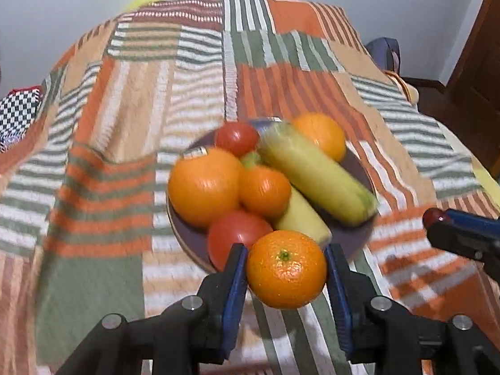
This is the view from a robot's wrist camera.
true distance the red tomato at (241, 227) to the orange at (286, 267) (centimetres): 9
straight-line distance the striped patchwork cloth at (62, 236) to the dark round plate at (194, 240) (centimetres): 13
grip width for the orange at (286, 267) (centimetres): 3
